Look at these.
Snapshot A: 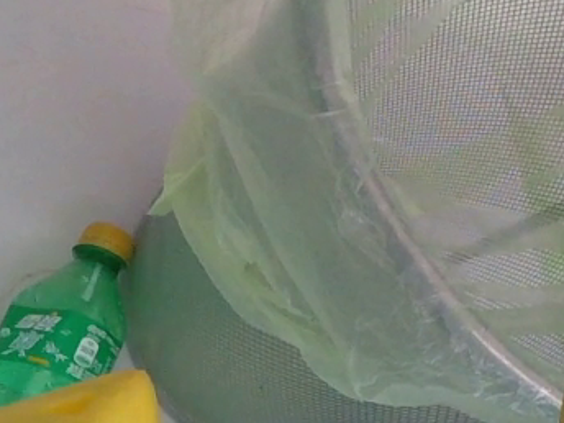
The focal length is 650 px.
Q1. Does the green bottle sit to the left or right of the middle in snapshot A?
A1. left

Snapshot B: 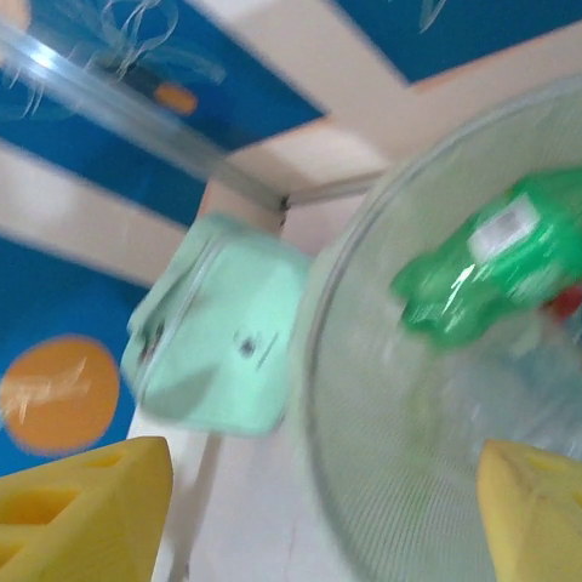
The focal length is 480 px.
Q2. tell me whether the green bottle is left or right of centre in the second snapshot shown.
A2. right

